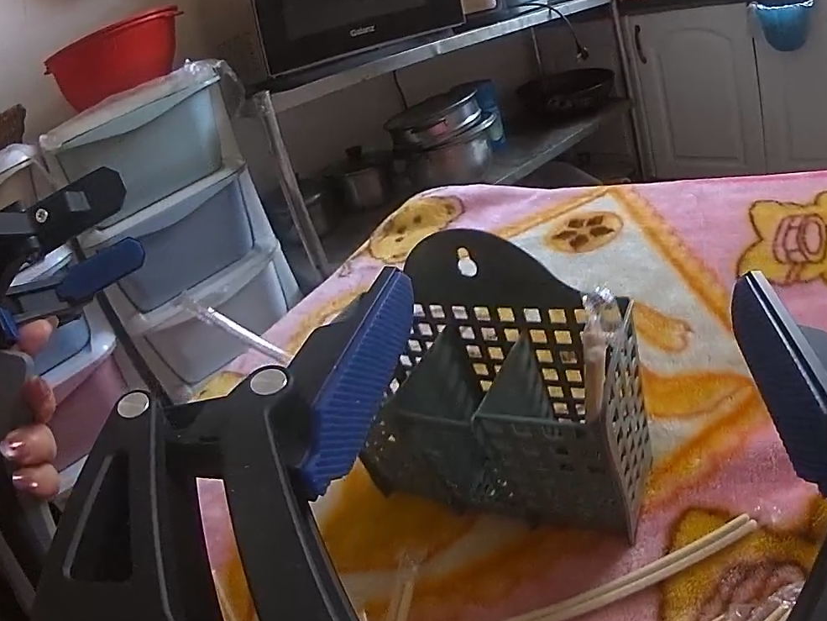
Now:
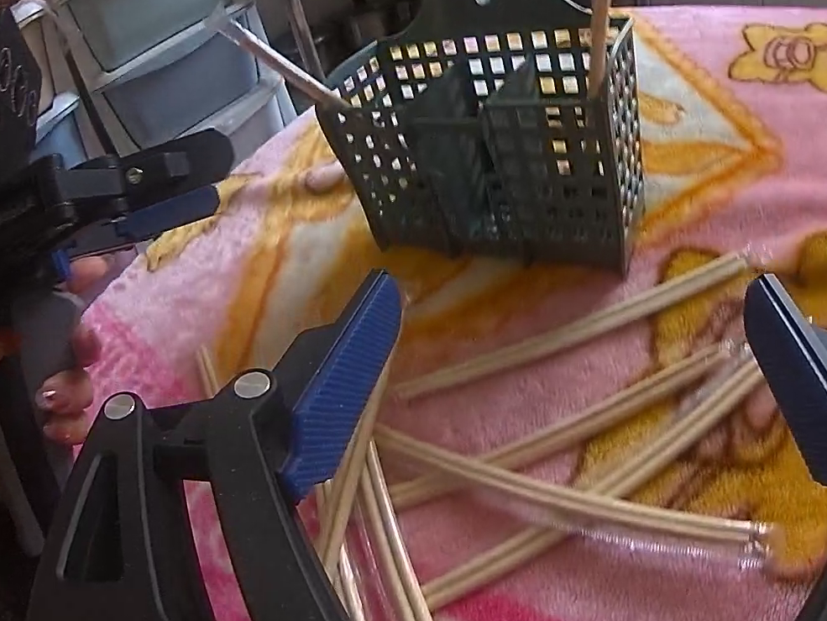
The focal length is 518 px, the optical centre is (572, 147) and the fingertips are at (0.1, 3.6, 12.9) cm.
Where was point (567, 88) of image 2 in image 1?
[567, 376]
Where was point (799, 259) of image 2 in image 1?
[810, 513]
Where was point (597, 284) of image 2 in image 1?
[604, 550]
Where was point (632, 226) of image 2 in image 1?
[639, 486]
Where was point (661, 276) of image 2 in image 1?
[669, 542]
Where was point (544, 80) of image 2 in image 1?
[541, 361]
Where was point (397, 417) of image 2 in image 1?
out of view
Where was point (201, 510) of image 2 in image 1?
out of view
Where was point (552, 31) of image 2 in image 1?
[546, 309]
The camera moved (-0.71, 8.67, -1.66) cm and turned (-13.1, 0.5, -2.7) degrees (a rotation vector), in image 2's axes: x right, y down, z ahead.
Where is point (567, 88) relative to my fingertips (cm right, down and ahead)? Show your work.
Same point in image 1: (567, 376)
Lens distortion: small
With the camera's turn undone = (567, 376) rotated by (13.1, -0.5, 2.7) degrees = (556, 245)
Disparity in y = 245 - 88 = 157 px
Pixels from centre = 245 - 147 = 98 px
Depth = (focal length · move down - pixels from centre · move ahead) / disparity = (518 · 8.67 - 98 · (-1.66)) / 157 = (4491.06 - (-162.68)) / 157 = 4653.74 / 157 = 29.6 cm
Right of the camera = (x - centre x) · depth / focal length = (567 - 572) · 29.6 / 518 = -0.3 cm
Down from the camera = (y - centre y) · depth / focal length = (88 - 147) · 29.6 / 518 = -3.4 cm
From the fingertips = (right, down, depth) - fingertips = (-0.3, -3.4, 29.6) - (0.1, 3.6, 12.9) = (-0.4, -7.0, 16.7) cm
Between the fingers? no
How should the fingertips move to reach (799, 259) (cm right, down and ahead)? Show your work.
Same point in image 1: (810, 513)
Lens distortion: too large to triangulate
Depth by eye ≈ 24.9 cm
Right of the camera ≈ 12.0 cm
Down from the camera ≈ 5.9 cm
From the fingertips = (right, down, depth) - fingertips = (12.0, 5.9, 24.9) - (0.1, 3.6, 12.9) = (11.9, 2.3, 12.0) cm
Between the fingers? no
